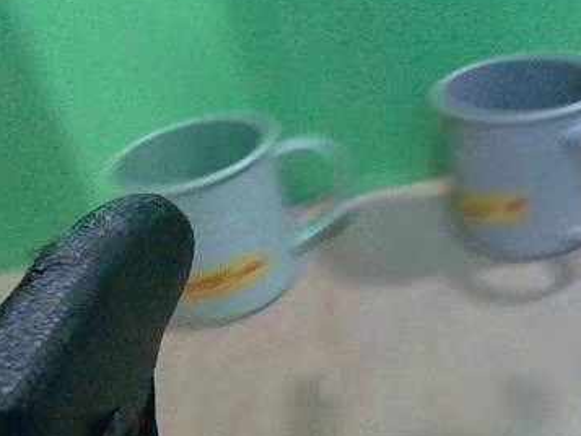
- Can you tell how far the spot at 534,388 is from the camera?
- The spot at 534,388 sits about 25.6 centimetres away.
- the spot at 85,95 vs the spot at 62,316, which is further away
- Farther: the spot at 85,95
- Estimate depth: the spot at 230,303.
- About 33.0 centimetres.
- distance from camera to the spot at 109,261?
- Looks like 7.9 centimetres.
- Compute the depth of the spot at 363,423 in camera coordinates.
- I'd estimate 26.2 centimetres.
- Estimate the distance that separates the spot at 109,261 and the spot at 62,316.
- Looks like 1.1 centimetres.
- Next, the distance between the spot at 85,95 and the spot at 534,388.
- I'd say 28.3 centimetres.
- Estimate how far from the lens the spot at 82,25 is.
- Somewhere near 36.5 centimetres.
